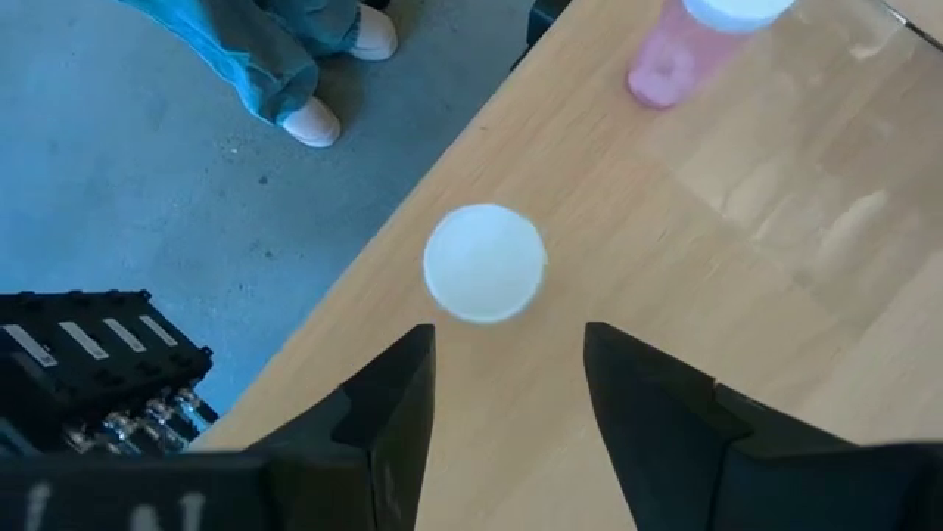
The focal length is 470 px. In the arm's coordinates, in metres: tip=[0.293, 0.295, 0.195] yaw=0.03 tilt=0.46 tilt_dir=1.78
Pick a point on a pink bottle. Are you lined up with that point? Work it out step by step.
Pink bottle: at (702, 30)
Where the gripper would land: (514, 328)
Error right in the image ≈ 0.043 m
Error up in the image ≈ 0.071 m
Image right, in the arm's axes = (cos(yaw), sin(yaw)) = (cos(0.03), sin(0.03)) = (1.000, 0.030)
Image up, in the arm's axes = (-sin(yaw), cos(yaw)) = (-0.030, 1.000)
Move = error right × image right + error up × image up = 0.043 × (1.000, 0.030) + 0.071 × (-0.030, 1.000) = (0.041, 0.072) m
Goal = tip + move = (0.293, 0.295) + (0.041, 0.072) = (0.334, 0.367) m
Length of the move = √(0.041² + 0.072²) = 0.083 m
Lined up (within 0.02 m)? 0.083 ≥ 0.02, so no
